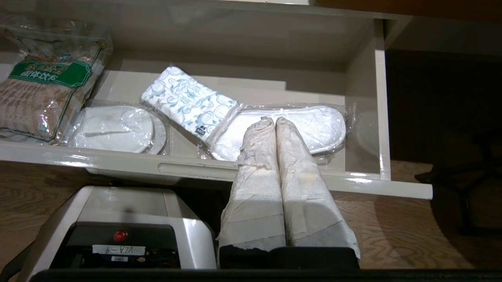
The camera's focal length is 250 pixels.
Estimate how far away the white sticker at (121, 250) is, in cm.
60.6
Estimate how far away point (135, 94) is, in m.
0.554
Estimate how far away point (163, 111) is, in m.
0.495
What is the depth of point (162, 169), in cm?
30.8
